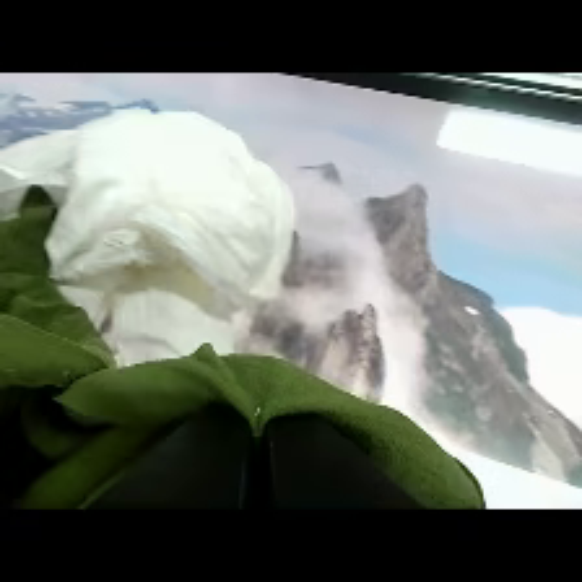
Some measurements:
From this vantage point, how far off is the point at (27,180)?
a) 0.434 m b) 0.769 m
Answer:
b
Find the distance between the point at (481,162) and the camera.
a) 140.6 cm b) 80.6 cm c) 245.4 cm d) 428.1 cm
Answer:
b
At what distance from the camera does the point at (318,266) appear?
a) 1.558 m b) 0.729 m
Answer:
b
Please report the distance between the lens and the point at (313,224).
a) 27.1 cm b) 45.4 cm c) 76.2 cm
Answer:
c
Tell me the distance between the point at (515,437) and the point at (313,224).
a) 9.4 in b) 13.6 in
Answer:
b
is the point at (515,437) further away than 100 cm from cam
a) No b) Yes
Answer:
a
